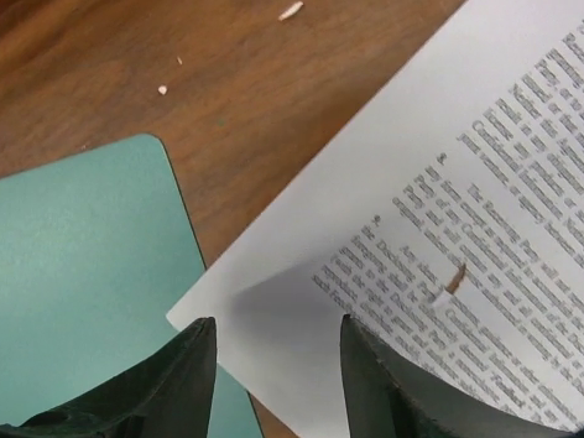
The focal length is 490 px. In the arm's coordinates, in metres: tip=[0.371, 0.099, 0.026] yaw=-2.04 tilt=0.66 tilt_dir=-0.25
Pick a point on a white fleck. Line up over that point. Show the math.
White fleck: at (297, 5)
Spot straight below the gripper: (282, 317)
Gap right in the image ≈ 0.005 m
Gap up in the image ≈ 0.092 m
Image right, in the arm's axes = (cos(yaw), sin(yaw)) = (cos(-2.04), sin(-2.04)) = (-0.452, -0.892)
Image up, in the arm's axes = (-sin(yaw), cos(yaw)) = (0.892, -0.452)
Move = gap right * image right + gap up * image up = 0.005 * (-0.452, -0.892) + 0.092 * (0.892, -0.452) = (0.080, -0.046) m
New position = tip + move = (0.371, 0.099) + (0.080, -0.046) = (0.451, 0.053) m
Length of the move = sqrt(0.080^2 + (-0.046)^2) = 0.092 m
Lined up already (within 0.02 m)? 0.092 >= 0.02, so no
